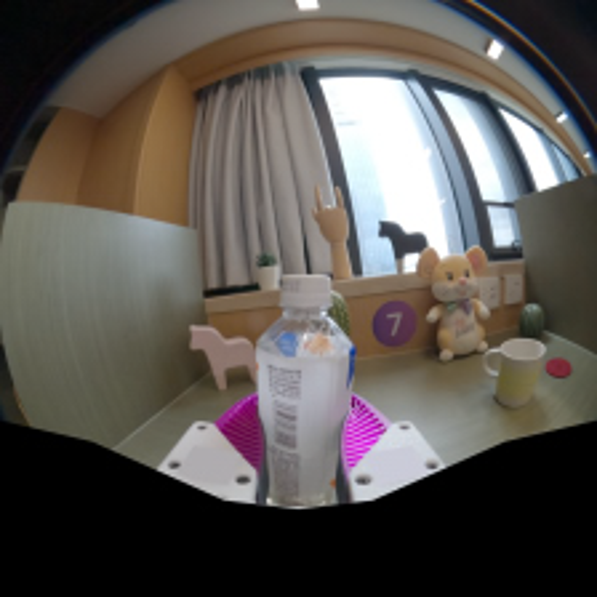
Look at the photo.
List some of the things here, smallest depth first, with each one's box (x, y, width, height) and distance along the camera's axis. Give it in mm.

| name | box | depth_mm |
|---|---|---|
| plush mouse toy | [416, 245, 74, 117] | 419 |
| green cactus | [328, 291, 21, 45] | 478 |
| pink horse figurine | [189, 325, 67, 64] | 481 |
| purple round sign | [373, 301, 43, 45] | 540 |
| black horse figurine | [378, 221, 51, 54] | 580 |
| small potted plant | [256, 253, 24, 38] | 593 |
| green cactus | [256, 253, 21, 14] | 600 |
| wooden hand model | [312, 187, 40, 93] | 628 |
| gray curtain | [189, 64, 144, 224] | 846 |

